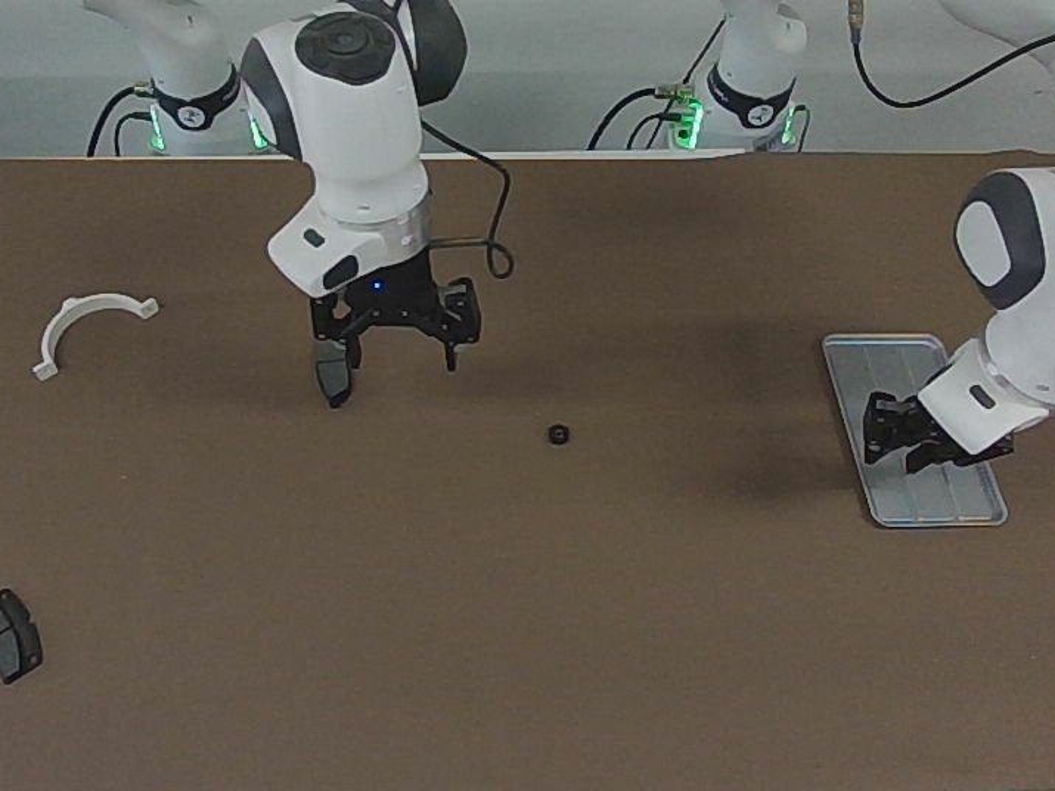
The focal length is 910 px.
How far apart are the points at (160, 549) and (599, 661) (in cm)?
44.5
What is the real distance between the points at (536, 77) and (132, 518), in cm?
134.5
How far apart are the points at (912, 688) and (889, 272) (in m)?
0.510
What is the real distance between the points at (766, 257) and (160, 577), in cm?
79.3
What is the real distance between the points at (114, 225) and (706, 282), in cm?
75.2
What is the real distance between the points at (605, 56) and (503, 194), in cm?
83.0
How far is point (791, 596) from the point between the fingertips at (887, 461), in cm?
17.0
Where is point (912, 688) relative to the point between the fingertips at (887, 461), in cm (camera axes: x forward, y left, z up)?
-7.8, 1.1, -20.0
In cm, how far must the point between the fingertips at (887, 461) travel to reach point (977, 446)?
21.9
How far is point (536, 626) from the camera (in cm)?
86.8
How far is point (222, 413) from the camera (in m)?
0.997
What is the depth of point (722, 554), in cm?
91.5
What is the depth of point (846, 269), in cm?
113.2
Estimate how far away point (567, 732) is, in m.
0.813
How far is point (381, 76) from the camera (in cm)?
60.6
